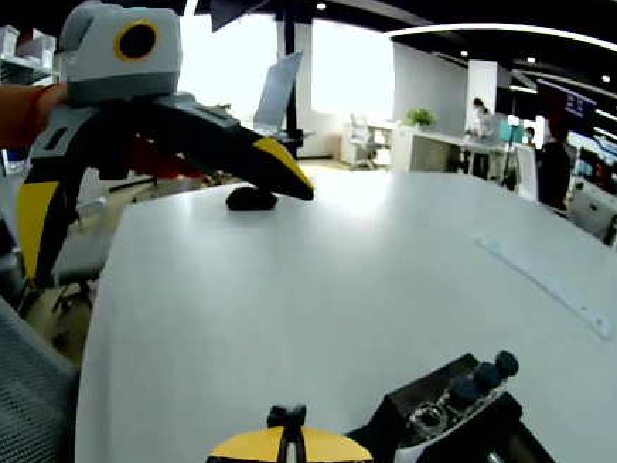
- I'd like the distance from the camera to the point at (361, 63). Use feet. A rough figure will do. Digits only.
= 15
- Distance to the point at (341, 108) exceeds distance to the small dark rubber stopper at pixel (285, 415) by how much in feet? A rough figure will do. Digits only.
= 15
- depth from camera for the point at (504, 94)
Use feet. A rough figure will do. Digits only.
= 10
